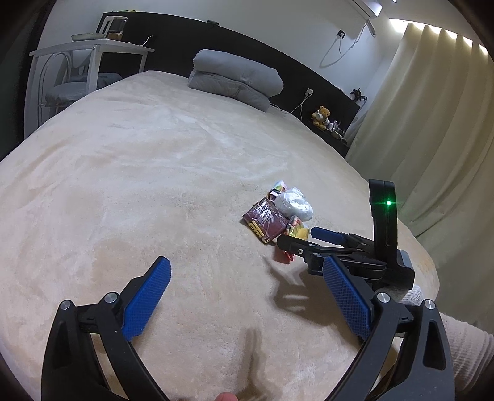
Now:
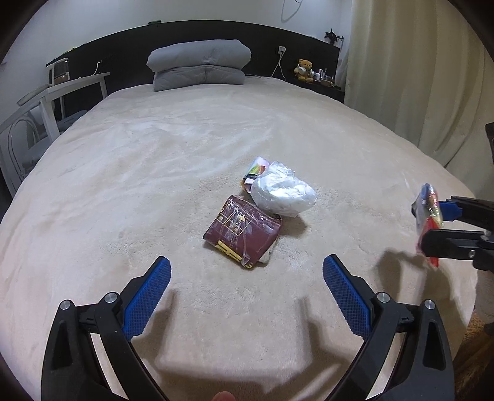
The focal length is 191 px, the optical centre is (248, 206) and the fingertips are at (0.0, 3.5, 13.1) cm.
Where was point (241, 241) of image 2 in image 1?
[266, 225]
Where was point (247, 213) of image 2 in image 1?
[272, 210]
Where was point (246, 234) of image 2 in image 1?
[270, 221]
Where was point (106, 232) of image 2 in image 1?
[169, 188]
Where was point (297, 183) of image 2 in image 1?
[305, 203]
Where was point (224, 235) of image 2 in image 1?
[257, 218]
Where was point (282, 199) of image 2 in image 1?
[296, 209]
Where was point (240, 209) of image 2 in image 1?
[269, 206]
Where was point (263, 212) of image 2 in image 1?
[280, 213]
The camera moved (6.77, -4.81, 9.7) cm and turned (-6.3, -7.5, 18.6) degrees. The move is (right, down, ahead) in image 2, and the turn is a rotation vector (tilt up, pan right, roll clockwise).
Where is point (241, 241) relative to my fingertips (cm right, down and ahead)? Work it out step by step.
Match in image 1: (266, 225)
Lens distortion: small
Without the rotation = (266, 225) rotated by (6.3, 7.5, -18.6) degrees = (293, 194)
Parallax in x = 293 − 241 = 52 px
Pixels from centre = 293 − 248 = 45 px
Depth = (focal length × move right − pixels from centre × move ahead) / parallax = (191 × 6.77 − 45 × 9.7) / 52 = (1293.07 − 436.5) / 52 = 856.57 / 52 = 16.5 cm
Right of the camera = (x − centre x) × depth / focal length = (241 − 248) × 16.5 / 191 = -0.6 cm
Down from the camera = (y − centre y) × depth / focal length = (241 − 206) × 16.5 / 191 = 3.0 cm
From the fingertips = (right, down, depth) − fingertips = (-0.6, 3.0, 16.5) − (0.0, 3.5, 13.1) = (-0.6, -0.5, 3.4) cm
Between the fingers? no
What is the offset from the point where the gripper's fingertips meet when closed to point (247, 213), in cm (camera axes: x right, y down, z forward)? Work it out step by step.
Match in image 1: (272, 210)
Lens distortion: small
Without the rotation = (272, 210) rotated by (6.3, 7.5, -18.6) degrees = (294, 177)
Parallax in x = 294 − 247 = 47 px
Pixels from centre = 294 − 248 = 46 px
Depth = (focal length × move right − pixels from centre × move ahead) / parallax = (191 × 6.77 − 46 × 9.7) / 47 = (1293.07 − 446.2) / 47 = 846.87 / 47 = 18.0 cm
Right of the camera = (x − centre x) × depth / focal length = (247 − 248) × 18.0 / 191 = -0.1 cm
Down from the camera = (y − centre y) × depth / focal length = (213 − 206) × 18.0 / 191 = 0.7 cm
From the fingertips = (right, down, depth) − fingertips = (-0.1, 0.7, 18.0) − (0.0, 3.5, 13.1) = (-0.1, -2.8, 4.9) cm
Between the fingers? no
